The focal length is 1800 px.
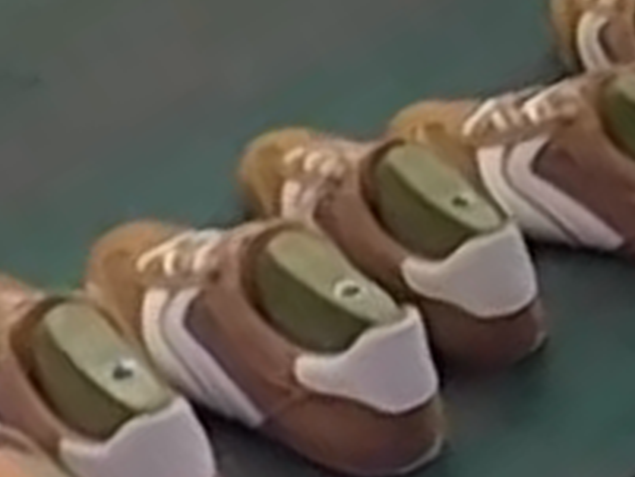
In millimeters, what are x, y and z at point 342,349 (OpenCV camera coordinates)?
(13, 53, 882)

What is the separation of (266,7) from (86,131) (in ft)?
1.44

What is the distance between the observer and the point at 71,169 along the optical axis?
1248 millimetres

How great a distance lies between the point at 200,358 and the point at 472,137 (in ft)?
0.84

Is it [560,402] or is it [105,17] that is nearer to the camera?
[560,402]

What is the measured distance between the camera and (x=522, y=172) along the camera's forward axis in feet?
3.54

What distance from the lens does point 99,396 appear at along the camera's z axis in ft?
2.82

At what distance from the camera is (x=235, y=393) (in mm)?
935

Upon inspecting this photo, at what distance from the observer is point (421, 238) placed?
0.98m

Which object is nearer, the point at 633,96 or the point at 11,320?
the point at 11,320

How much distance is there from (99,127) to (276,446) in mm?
403

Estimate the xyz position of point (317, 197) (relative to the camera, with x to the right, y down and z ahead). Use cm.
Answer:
(0.0, -2.3, 101.9)

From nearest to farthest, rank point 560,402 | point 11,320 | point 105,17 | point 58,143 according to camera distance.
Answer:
point 11,320 → point 560,402 → point 58,143 → point 105,17

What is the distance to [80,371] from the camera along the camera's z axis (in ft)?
2.84

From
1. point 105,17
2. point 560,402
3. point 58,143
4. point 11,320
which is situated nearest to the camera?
point 11,320

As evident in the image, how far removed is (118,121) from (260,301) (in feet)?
1.22

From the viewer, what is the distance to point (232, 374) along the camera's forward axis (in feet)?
3.07

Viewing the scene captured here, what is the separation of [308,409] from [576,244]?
9.34 inches

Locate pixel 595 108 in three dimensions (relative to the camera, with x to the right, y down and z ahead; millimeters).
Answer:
(160, -75, 1033)

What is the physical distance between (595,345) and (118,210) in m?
0.39

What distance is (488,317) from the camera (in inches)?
37.85

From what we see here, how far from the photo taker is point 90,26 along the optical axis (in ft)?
5.09

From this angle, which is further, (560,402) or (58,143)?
(58,143)
